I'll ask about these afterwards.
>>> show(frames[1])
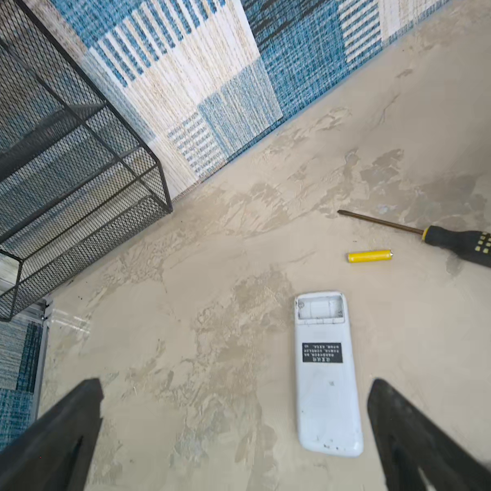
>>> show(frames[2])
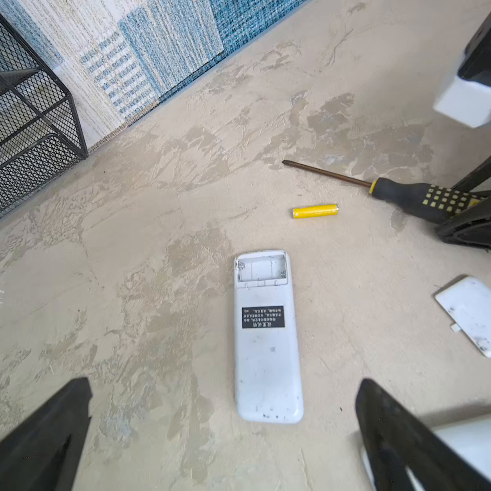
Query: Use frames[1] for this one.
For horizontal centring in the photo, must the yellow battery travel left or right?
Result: left
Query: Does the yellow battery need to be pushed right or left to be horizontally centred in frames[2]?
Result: left
